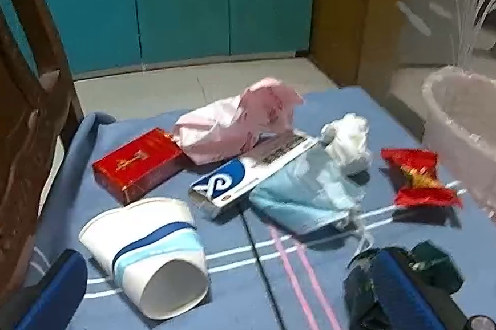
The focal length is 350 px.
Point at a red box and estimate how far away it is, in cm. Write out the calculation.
Location: (138, 164)
Edge pixels: (104, 188), (176, 143)
Span in pixels = √((176 − 104)² + (188 − 143)²) = 85 px
Real span ≈ 8.3 cm
Distance from the camera = focal length × real span / span in pixels = 350 × 8.3 / 85 = 34.2 cm
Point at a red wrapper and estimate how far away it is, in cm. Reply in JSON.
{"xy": [417, 178], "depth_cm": 27.1}
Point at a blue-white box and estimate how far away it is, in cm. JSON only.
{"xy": [243, 175], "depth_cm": 31.0}
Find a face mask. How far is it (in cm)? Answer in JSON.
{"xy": [300, 198], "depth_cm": 26.1}
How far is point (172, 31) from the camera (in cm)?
151.2
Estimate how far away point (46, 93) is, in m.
0.288
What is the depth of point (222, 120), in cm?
32.9
